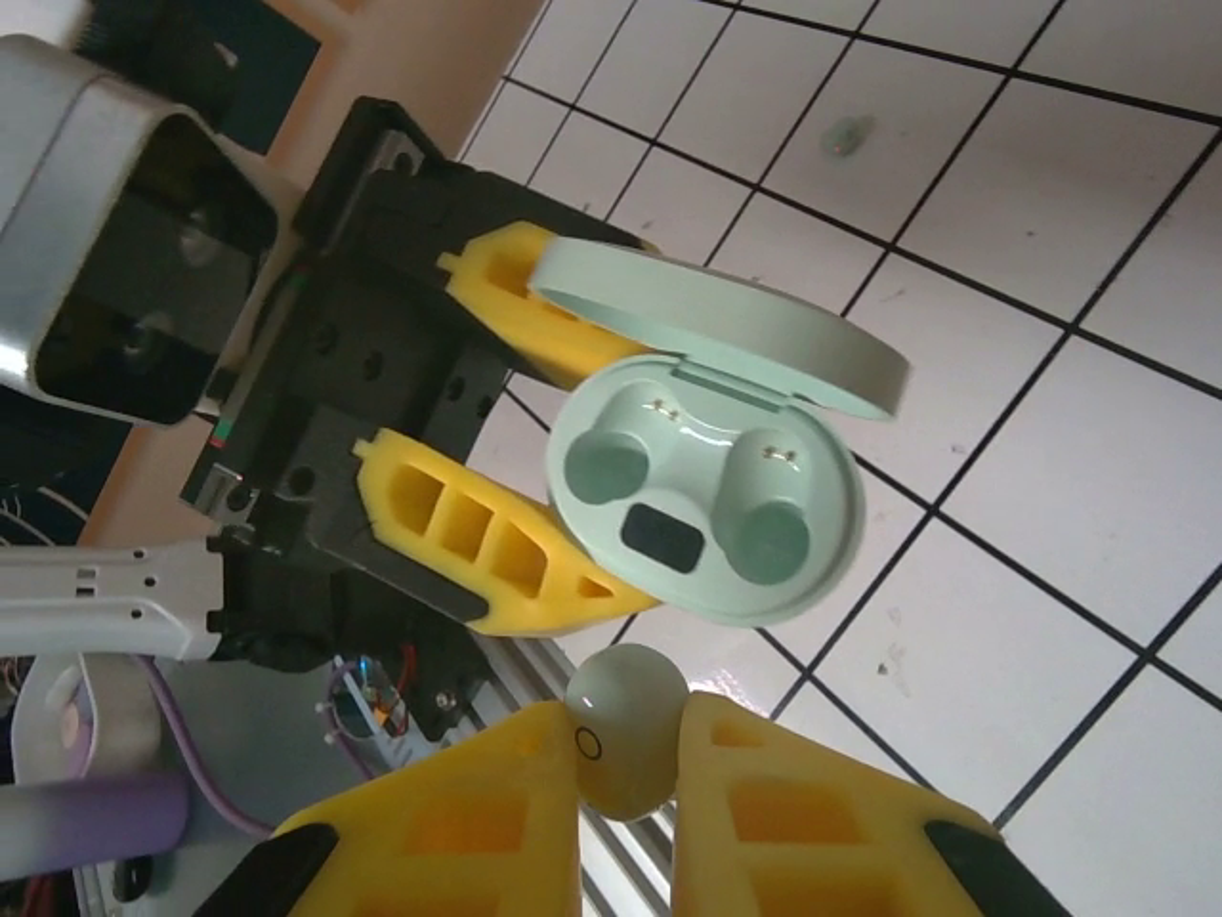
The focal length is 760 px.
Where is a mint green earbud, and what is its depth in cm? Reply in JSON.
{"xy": [631, 730], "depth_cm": 8.4}
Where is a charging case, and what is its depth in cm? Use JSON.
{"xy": [705, 493], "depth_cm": 12.8}
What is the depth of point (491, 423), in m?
0.554
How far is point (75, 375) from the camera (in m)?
0.108
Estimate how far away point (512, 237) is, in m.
0.147
